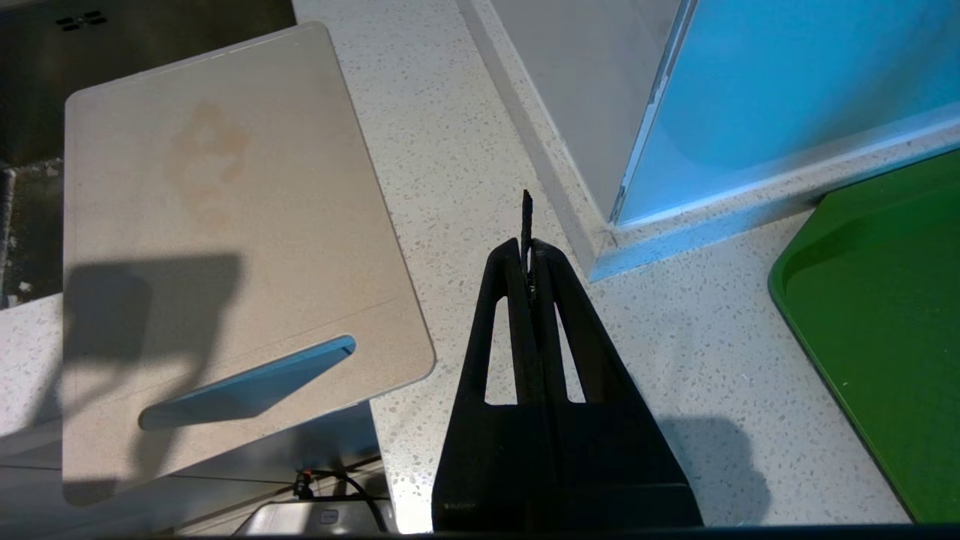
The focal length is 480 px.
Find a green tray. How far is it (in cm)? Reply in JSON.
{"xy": [865, 274], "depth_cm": 34.0}
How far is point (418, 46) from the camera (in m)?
0.472
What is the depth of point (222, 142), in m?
0.415
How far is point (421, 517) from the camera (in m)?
0.291
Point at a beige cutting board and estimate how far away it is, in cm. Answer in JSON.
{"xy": [235, 265], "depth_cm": 36.4}
